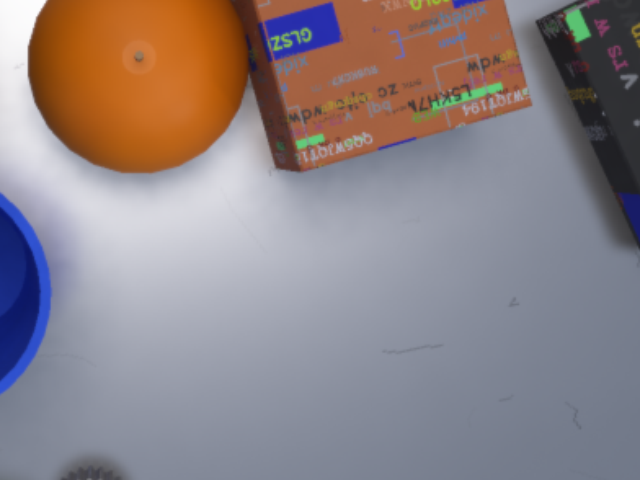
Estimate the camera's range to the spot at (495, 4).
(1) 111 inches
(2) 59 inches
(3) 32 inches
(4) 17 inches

(4)

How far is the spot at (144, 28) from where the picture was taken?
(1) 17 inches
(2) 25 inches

(1)

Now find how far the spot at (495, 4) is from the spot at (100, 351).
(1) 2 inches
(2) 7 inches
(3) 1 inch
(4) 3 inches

(2)

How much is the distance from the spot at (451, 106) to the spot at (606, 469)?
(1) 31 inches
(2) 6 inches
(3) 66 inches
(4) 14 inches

(2)

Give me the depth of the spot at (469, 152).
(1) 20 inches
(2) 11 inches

(1)

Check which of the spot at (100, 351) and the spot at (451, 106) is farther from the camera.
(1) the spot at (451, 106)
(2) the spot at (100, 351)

(2)

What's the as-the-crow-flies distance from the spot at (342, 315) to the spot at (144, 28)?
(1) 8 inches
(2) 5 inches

(2)

